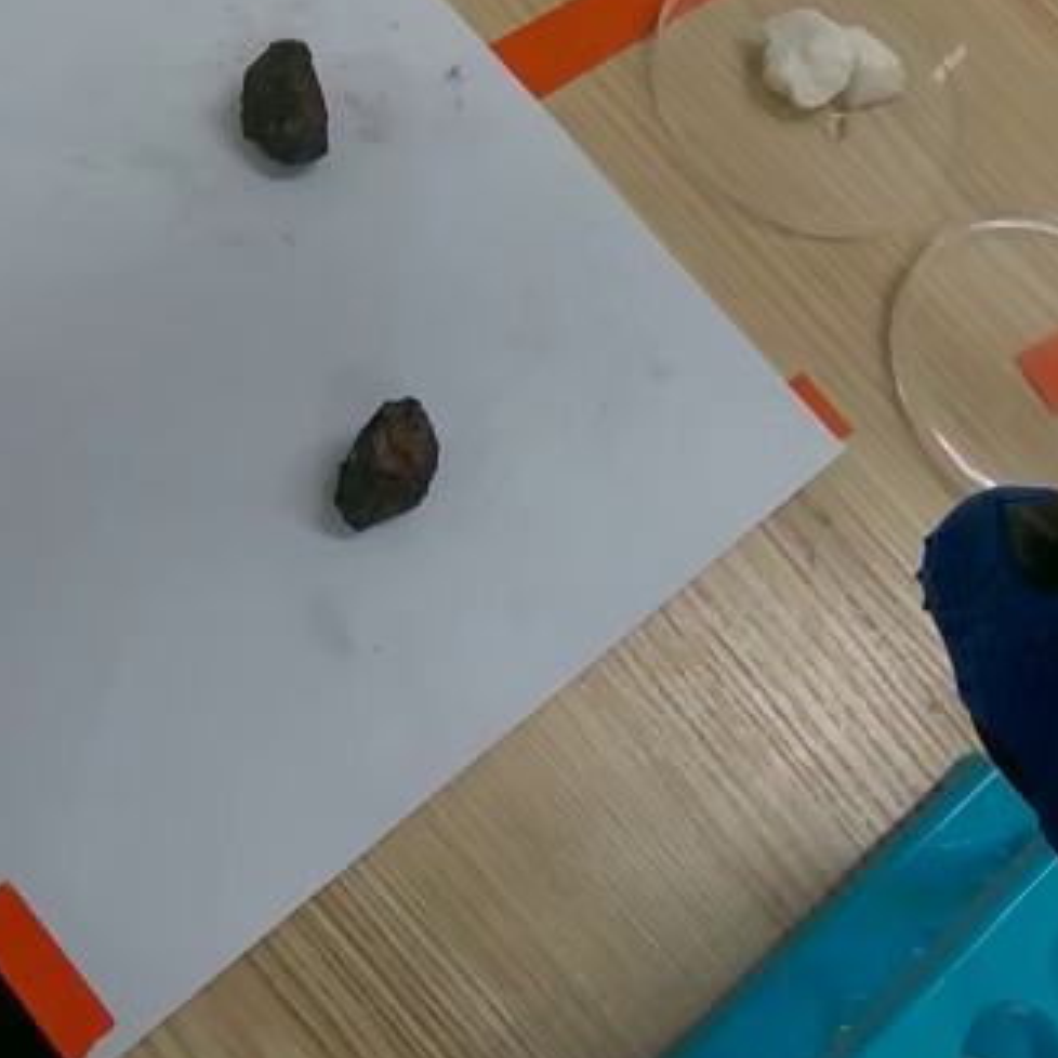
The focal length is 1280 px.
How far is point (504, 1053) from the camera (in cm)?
24.4
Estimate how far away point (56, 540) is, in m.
0.263
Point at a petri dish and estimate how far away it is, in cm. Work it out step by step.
Position in the image: (832, 173)
Edge pixels: (667, 0), (949, 192)
Span in pixels = √((949 - 667)² + (192 - 0)²) = 341 px
True span ≈ 9.1 cm
Depth = focal length · true span / span in pixels = 1280 · 9.1 / 341 = 34.2 cm
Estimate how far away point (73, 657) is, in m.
0.255
